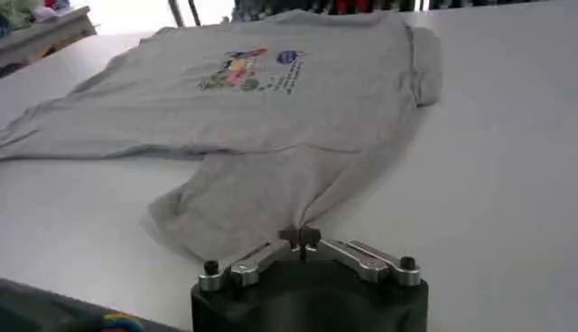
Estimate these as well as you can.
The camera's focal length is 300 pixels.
<question>Which sits further from the lens, pixel (36, 156) or pixel (140, 46)?</question>
<answer>pixel (140, 46)</answer>
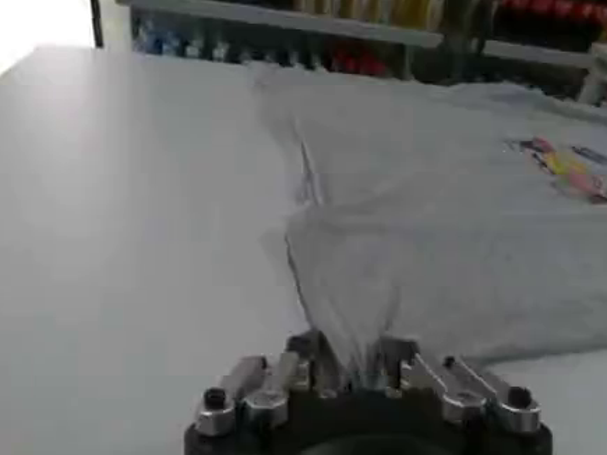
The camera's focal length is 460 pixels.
<question>Which sits further from the lens, pixel (85, 3) or pixel (179, 38)?</question>
<answer>pixel (85, 3)</answer>
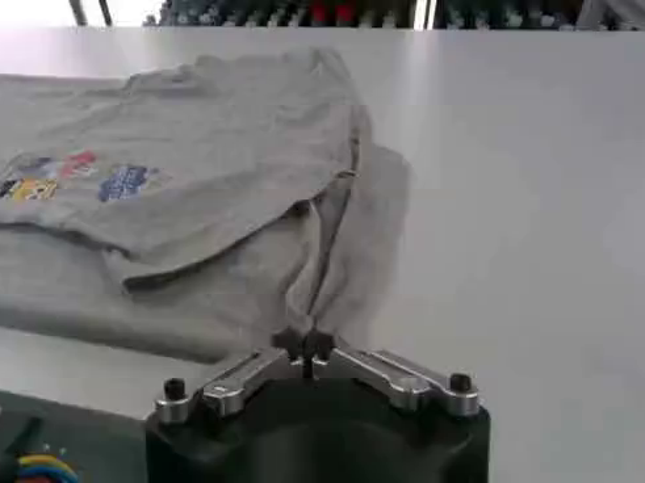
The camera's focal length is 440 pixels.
<question>Which sits further from the lens, pixel (191, 97) or pixel (560, 42)?</question>
<answer>pixel (560, 42)</answer>
